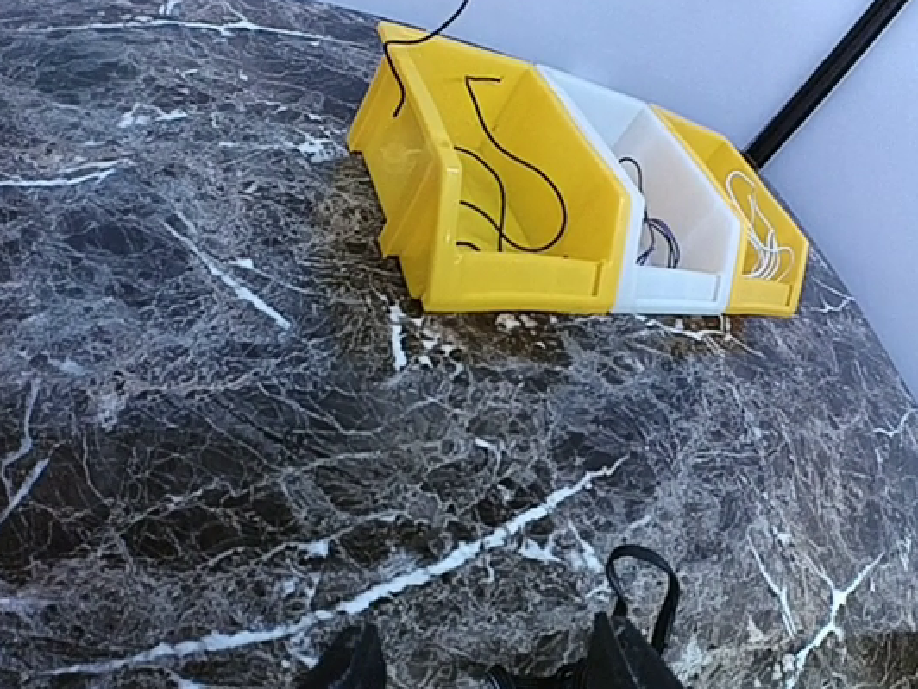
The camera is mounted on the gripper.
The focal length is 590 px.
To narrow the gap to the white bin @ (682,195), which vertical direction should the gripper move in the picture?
Up.
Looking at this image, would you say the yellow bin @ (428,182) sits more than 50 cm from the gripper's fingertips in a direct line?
Nope.
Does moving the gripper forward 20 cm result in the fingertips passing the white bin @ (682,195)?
Nope.
